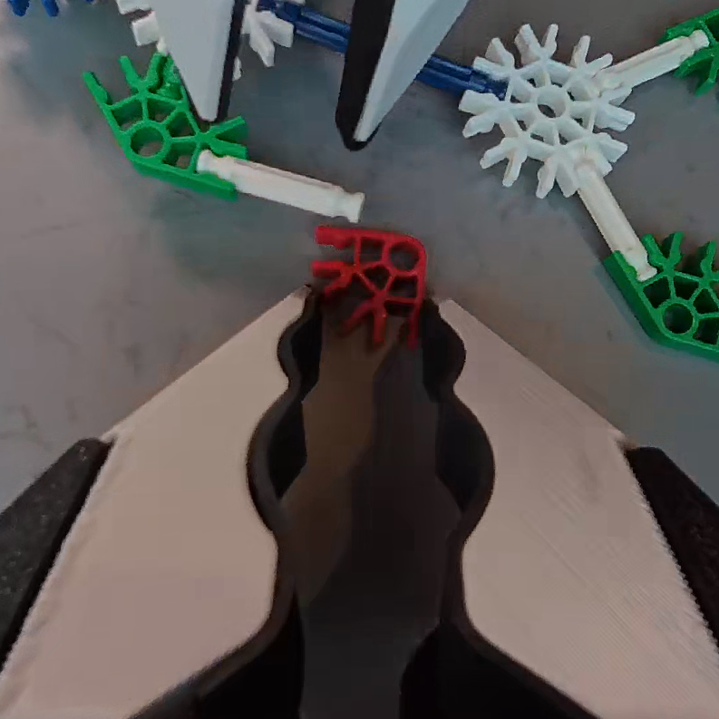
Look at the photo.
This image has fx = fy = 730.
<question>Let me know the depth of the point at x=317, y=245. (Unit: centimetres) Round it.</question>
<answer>Somewhere near 16 cm.</answer>
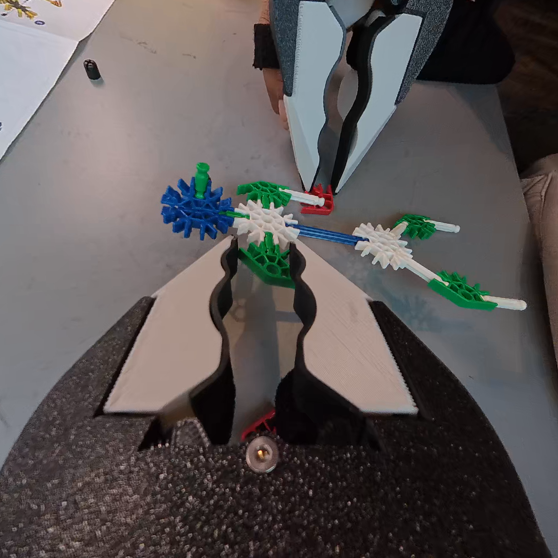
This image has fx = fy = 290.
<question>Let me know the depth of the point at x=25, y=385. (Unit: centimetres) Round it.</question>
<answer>Somewhere near 14 cm.</answer>
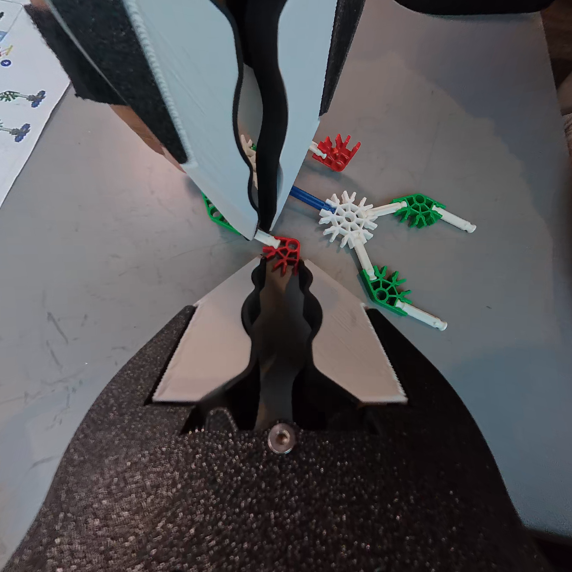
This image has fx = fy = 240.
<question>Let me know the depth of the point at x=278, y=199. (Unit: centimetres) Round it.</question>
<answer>Somewhere near 12 cm.</answer>
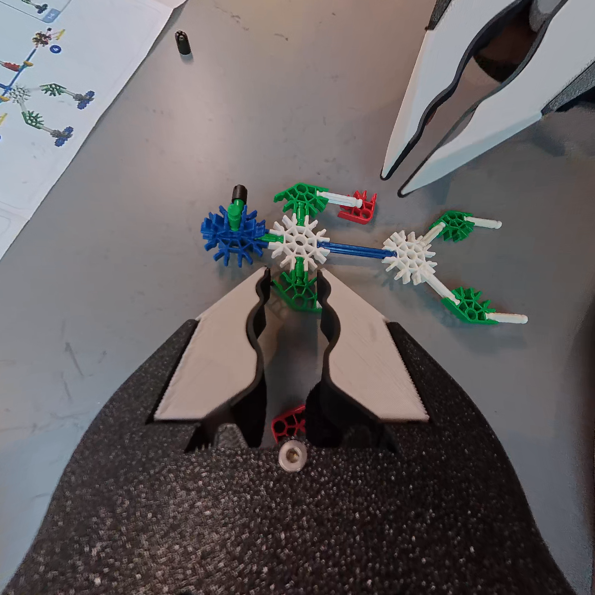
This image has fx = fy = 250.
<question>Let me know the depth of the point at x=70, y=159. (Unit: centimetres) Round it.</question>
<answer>Somewhere near 16 cm.</answer>
